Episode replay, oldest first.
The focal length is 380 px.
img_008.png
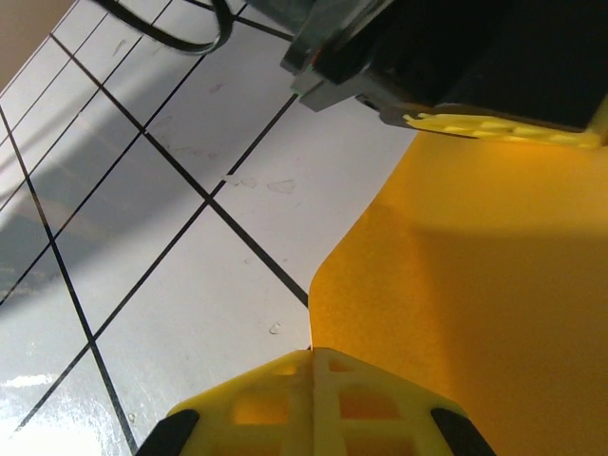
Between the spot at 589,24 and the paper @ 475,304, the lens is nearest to the spot at 589,24.
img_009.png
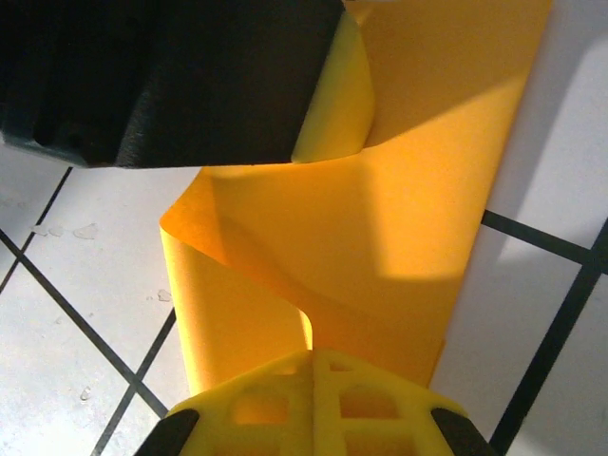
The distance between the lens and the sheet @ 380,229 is 0.107 m.
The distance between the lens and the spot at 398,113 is 0.114 m.
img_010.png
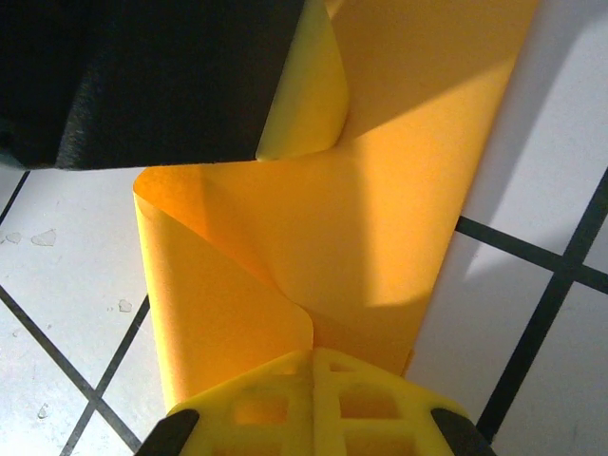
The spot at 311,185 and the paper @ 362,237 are 0.022 m apart.
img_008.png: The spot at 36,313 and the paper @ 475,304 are 0.257 m apart.
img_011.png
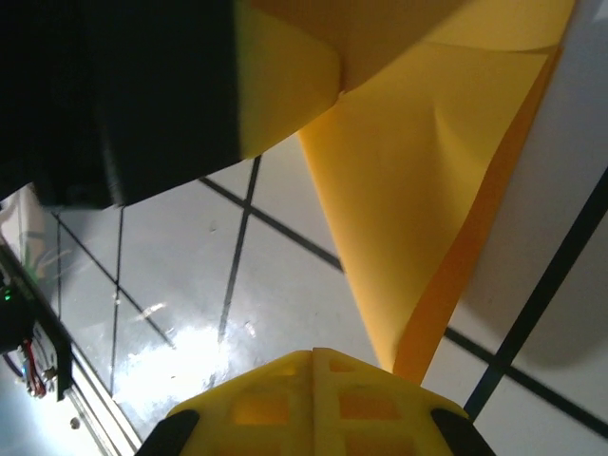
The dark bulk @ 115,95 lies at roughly 0.081 m from the camera.
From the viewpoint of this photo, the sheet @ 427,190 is 0.098 m away.
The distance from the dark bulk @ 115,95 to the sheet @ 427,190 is 0.078 m.
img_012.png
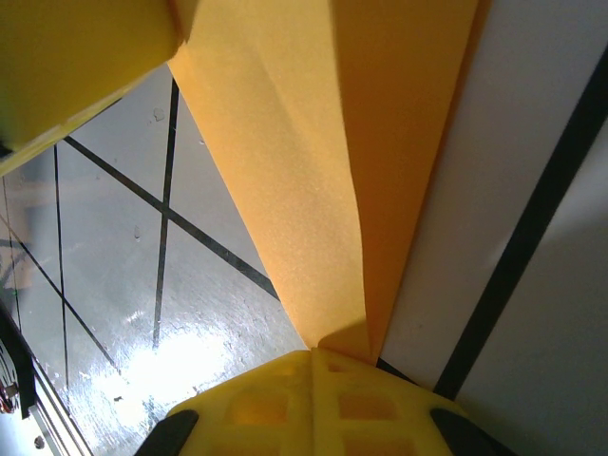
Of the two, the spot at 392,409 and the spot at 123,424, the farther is the spot at 123,424.
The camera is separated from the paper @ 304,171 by 0.076 m.
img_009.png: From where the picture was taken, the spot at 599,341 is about 0.081 m away.
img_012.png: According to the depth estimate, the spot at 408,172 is 0.067 m from the camera.
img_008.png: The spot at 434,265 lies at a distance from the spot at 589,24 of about 0.075 m.
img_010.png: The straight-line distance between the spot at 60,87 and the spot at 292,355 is 0.069 m.
